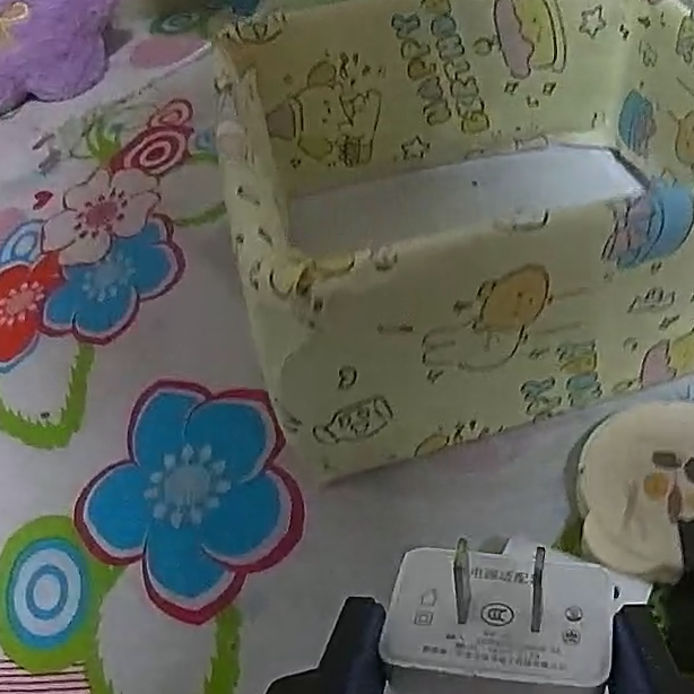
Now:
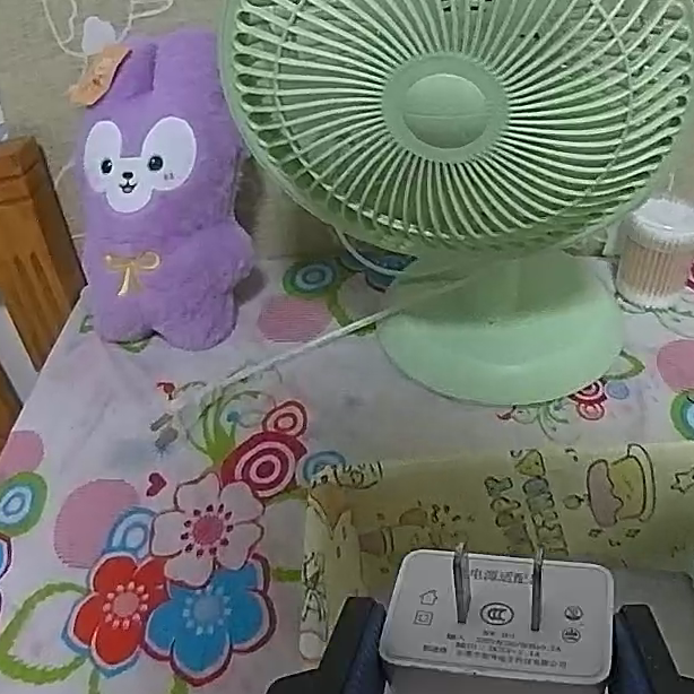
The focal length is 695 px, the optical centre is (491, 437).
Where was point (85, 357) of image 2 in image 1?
out of view
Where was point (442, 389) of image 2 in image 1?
hidden
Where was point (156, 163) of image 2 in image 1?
out of view
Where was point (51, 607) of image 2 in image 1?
out of view
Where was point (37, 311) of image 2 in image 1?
out of view
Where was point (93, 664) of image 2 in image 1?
out of view
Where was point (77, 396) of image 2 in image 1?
out of view
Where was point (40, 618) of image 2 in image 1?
out of view
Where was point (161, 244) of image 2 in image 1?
out of view
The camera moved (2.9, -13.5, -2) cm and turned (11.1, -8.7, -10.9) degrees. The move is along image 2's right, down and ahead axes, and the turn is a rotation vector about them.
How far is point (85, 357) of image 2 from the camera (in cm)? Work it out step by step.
Same point in image 1: out of view, so can't triangulate
Depth ≈ 45.8 cm
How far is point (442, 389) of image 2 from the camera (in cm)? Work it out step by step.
Same point in image 1: hidden, so can't triangulate
Depth ≈ 44.5 cm
